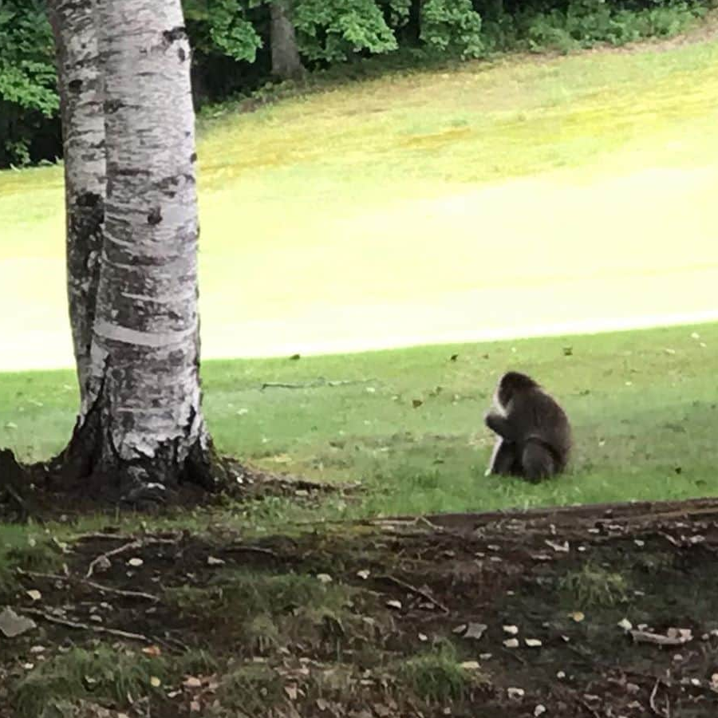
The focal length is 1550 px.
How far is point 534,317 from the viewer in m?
20.8

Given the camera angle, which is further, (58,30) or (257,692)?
(58,30)

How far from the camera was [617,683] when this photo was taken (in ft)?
17.2

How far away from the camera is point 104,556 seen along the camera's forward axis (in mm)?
5931

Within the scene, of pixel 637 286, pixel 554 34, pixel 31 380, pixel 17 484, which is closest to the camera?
pixel 17 484

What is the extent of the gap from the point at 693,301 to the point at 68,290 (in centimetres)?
1443

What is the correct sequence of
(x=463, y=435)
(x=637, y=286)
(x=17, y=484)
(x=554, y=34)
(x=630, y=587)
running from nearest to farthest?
(x=630, y=587) → (x=17, y=484) → (x=463, y=435) → (x=637, y=286) → (x=554, y=34)

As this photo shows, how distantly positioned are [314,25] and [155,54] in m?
33.5

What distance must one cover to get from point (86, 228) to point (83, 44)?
0.98 meters

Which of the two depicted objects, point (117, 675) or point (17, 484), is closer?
point (117, 675)

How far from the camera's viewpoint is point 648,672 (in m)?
5.31

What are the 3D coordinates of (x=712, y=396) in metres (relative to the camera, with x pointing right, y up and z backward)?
(2.99, -0.32, -13.07)

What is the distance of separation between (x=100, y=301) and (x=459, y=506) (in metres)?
2.13

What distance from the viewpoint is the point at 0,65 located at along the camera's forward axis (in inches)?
1482

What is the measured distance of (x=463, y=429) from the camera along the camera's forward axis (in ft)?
39.9

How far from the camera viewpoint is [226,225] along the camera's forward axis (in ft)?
96.4

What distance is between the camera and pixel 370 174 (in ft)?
105

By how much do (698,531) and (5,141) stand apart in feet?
116

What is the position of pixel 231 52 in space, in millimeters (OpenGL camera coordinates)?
(-3218, 7758, -39214)

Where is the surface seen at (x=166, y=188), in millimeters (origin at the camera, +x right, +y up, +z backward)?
(-920, 814, -7406)

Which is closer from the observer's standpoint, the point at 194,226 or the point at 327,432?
the point at 194,226

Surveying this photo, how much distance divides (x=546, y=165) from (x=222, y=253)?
778 centimetres

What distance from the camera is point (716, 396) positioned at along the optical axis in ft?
42.8
